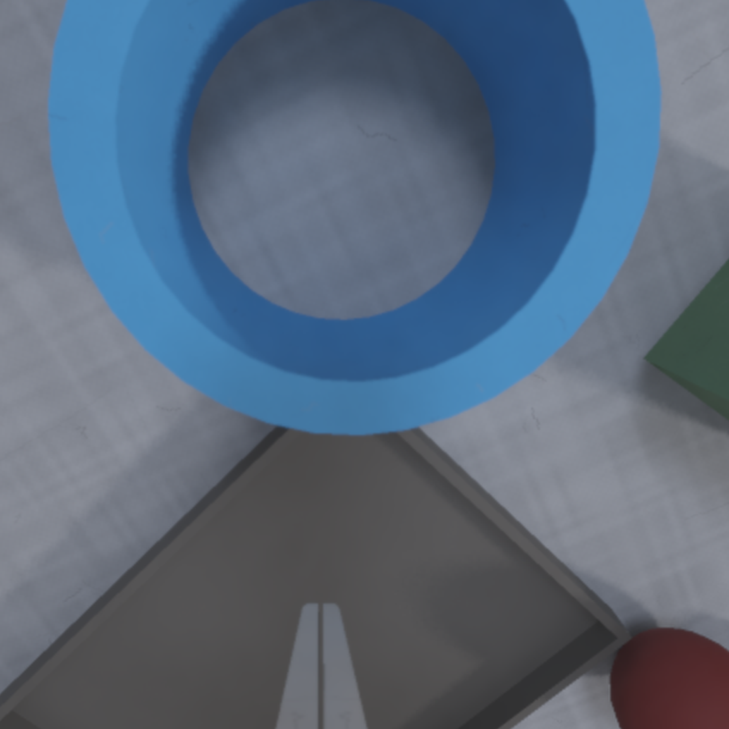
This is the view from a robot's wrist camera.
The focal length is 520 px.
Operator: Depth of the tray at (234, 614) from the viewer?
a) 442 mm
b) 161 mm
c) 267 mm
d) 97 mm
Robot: b
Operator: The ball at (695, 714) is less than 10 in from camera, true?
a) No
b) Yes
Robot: b
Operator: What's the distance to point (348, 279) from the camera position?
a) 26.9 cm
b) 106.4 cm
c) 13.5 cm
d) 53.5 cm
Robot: c
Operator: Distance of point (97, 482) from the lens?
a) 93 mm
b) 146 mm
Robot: b
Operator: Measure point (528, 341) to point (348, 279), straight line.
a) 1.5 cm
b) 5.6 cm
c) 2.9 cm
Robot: b
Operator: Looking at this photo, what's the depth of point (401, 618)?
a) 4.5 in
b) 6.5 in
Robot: b
